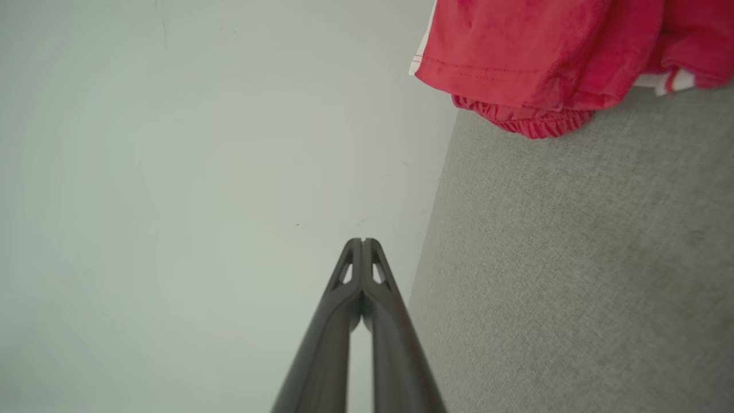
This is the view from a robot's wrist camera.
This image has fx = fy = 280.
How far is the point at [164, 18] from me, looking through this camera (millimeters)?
Roughly 356 millimeters
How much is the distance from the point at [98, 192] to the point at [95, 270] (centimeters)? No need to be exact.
Roughly 15 centimeters
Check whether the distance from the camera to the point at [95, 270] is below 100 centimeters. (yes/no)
Yes
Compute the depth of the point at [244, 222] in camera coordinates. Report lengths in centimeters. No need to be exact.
Roughly 45 centimeters
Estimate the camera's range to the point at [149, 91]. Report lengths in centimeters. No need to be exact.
Roughly 39 centimeters
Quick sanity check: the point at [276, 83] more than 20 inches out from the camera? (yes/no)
No
